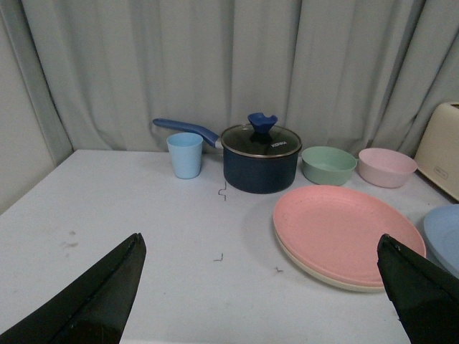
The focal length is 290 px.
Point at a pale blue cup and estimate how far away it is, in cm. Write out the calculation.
Pixel: (183, 145)
Endpoints: (184, 132), (184, 178)
Apparent size = 178 - 132 = 46 px
Physical size: about 10.2 cm
Distance = focal length * physical size / apparent size = 290 * 10.2 / 46 = 64.3 cm
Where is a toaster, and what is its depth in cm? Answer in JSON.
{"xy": [437, 154], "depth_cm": 60.5}
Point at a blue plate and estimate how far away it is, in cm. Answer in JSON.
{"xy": [442, 220], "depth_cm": 49.7}
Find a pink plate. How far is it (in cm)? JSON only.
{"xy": [330, 227], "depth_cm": 48.2}
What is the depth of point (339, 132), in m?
0.69
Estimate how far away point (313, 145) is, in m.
0.70
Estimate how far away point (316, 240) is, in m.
0.45
